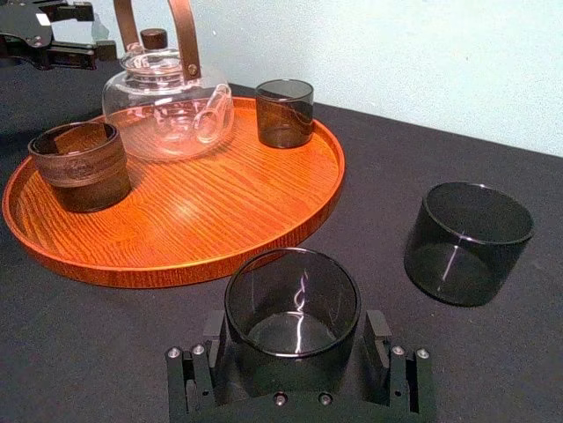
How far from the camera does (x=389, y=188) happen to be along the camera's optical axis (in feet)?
1.131

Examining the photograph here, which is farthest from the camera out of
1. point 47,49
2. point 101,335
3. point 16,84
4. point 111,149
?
point 16,84

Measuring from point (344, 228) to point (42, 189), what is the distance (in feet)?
0.973

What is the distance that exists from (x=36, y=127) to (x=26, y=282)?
318 mm

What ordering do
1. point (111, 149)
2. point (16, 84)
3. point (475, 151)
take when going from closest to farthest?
point (111, 149), point (475, 151), point (16, 84)

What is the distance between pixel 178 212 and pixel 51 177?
0.344ft

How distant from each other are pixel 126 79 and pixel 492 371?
39.7cm

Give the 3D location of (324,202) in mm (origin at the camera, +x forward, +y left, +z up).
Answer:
(299, -35, 13)

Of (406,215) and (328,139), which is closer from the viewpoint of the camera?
(406,215)

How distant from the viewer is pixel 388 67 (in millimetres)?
456

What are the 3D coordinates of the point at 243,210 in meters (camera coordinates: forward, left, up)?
(0.315, 0.036, 0.006)

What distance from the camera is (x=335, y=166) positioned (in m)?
0.372

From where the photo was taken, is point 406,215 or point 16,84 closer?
point 406,215

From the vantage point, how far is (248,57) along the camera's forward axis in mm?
575

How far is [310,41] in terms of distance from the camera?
0.498 meters

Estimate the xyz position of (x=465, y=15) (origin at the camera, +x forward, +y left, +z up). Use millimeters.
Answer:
(381, -203, 224)

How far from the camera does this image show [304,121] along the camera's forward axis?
392 millimetres

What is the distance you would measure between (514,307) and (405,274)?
0.072 meters

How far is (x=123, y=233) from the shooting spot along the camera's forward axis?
0.947 ft

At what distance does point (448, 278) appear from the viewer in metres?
0.223

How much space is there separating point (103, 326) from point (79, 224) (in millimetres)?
115

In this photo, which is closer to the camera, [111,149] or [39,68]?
[111,149]

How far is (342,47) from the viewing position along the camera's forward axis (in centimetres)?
47.6
